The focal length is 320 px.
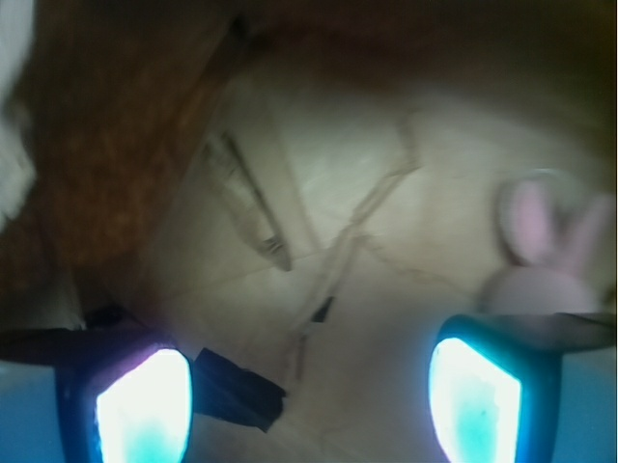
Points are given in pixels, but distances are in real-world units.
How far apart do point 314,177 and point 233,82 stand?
2.45 inches

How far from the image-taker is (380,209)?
0.451 feet

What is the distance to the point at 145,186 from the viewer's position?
0.504 feet

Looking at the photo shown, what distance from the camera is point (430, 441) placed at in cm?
13.2

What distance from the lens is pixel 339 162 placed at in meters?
0.141

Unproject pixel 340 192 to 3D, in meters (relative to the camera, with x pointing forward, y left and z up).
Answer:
(0.141, -0.021, 0.019)

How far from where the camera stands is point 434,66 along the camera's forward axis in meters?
0.129

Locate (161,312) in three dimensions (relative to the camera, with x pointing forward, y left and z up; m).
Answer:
(0.160, 0.067, -0.039)

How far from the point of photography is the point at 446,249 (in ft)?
0.433

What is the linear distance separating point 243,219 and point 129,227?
0.190 ft

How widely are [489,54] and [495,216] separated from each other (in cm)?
6.5

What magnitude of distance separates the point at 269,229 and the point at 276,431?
96 millimetres

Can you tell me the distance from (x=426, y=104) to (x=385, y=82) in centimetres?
2.0

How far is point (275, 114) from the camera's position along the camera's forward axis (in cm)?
14.7

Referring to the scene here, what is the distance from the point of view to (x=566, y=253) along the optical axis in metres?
0.118

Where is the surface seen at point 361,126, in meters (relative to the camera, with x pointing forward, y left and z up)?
(0.139, -0.030, 0.048)

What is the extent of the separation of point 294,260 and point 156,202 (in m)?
0.076

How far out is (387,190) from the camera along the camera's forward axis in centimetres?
13.7
